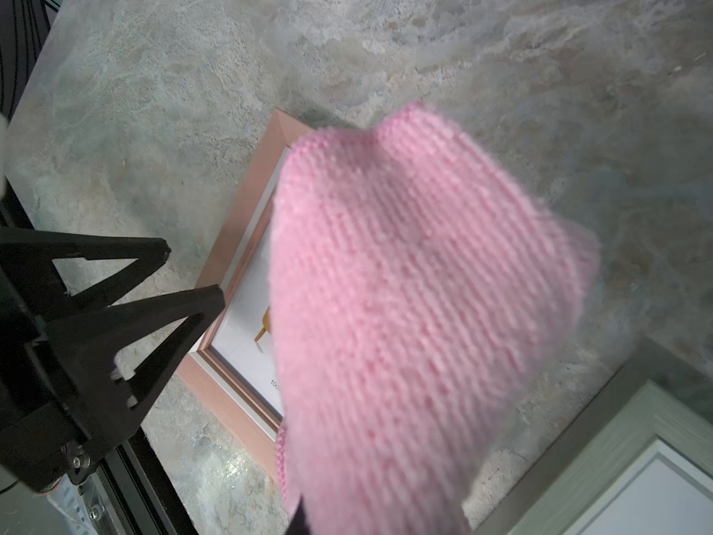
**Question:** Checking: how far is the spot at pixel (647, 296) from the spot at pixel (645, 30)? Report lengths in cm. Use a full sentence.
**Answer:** Measured in 3D, the distance from the spot at pixel (647, 296) to the spot at pixel (645, 30) is 11.6 centimetres.

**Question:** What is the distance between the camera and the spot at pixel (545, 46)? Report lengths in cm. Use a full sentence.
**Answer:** The camera is separated from the spot at pixel (545, 46) by 15.5 centimetres.

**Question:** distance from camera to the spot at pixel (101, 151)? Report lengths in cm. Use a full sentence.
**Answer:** From where the picture was taken, the spot at pixel (101, 151) is about 28.5 centimetres away.

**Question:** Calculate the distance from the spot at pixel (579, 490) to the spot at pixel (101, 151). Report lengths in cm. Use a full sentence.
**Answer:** In the real scene, the spot at pixel (579, 490) and the spot at pixel (101, 151) are separated by 43.7 centimetres, point to point.

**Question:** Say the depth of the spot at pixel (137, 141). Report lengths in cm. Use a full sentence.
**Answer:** Seen from the camera, the spot at pixel (137, 141) lies at a depth of 26.5 centimetres.

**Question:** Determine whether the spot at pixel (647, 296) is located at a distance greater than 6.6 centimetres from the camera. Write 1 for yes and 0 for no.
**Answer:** 1

